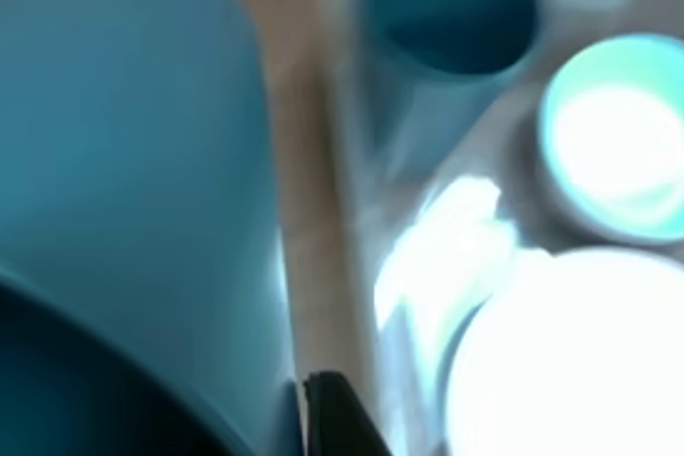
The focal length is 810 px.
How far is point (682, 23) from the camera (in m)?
0.50
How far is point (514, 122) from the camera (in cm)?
53.3
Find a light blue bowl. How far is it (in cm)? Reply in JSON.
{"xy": [650, 125], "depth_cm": 49.3}
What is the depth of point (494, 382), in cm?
44.7
